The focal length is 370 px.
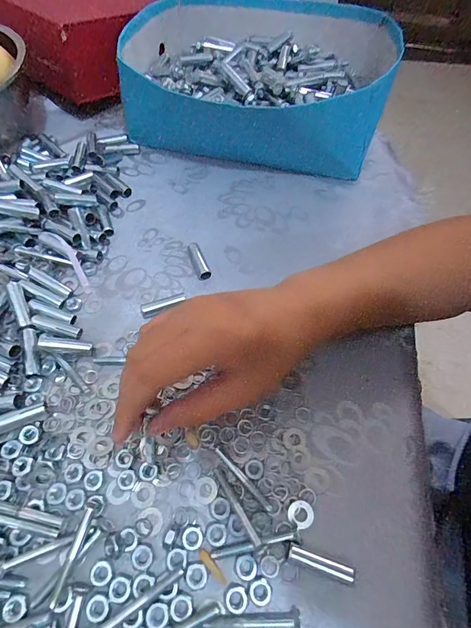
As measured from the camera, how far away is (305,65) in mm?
422

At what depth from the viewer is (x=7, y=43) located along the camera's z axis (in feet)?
1.380

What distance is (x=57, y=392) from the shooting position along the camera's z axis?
0.285m

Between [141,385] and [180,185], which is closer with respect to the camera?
[141,385]

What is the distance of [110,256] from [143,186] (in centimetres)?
10.5

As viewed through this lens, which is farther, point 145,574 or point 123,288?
point 123,288

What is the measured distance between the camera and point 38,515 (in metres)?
0.232

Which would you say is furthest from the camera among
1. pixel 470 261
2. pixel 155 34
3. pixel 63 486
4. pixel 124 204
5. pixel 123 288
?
pixel 155 34

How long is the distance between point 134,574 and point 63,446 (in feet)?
0.315

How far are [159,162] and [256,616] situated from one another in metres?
0.432

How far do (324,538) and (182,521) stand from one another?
0.090 m

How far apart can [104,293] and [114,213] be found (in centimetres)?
10.1

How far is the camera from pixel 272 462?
0.833 feet

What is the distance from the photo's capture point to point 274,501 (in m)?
0.239

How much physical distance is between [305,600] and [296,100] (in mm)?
438

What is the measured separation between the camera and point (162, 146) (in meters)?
0.441

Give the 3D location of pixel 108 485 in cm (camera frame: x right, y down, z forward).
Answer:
(-8.5, 11.5, 24.8)

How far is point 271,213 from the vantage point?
15.27 inches

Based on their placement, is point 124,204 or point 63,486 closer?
point 63,486

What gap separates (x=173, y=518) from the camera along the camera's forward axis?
0.238m

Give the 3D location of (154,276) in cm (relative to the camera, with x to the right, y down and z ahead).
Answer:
(-7.6, -3.5, 34.8)

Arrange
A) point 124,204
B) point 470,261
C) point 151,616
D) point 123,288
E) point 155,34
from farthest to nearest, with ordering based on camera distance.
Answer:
point 155,34
point 124,204
point 123,288
point 470,261
point 151,616

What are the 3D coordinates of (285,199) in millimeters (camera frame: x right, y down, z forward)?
(54, -123, 397)
